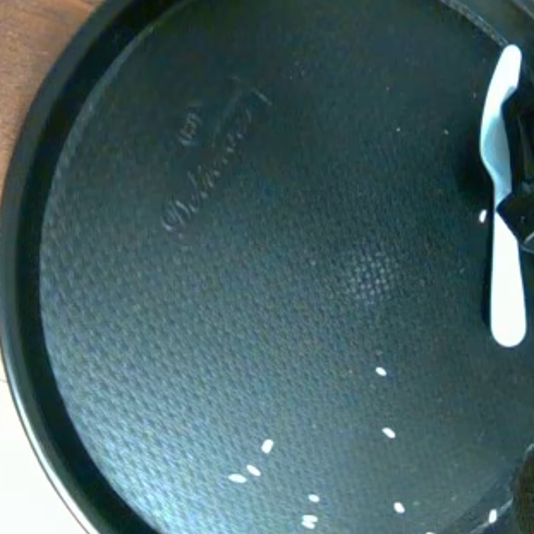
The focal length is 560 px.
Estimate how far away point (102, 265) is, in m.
0.249
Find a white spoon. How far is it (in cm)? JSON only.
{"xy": [507, 280], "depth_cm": 32.1}
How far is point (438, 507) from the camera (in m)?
0.307
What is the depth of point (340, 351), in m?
0.288
